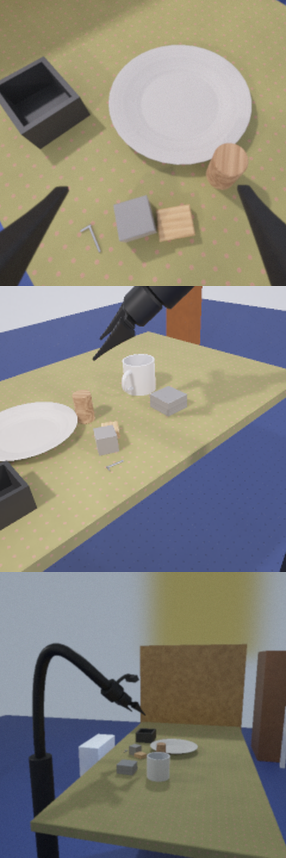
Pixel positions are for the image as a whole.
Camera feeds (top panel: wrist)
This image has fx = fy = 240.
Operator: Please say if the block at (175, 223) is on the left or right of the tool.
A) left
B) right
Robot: B
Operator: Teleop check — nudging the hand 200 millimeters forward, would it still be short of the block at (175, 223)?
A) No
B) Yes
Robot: A
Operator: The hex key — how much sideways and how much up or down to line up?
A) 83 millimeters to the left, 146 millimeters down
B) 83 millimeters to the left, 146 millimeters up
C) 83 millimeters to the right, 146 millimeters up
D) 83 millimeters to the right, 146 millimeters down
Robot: A
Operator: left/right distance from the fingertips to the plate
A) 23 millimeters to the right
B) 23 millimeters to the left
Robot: A
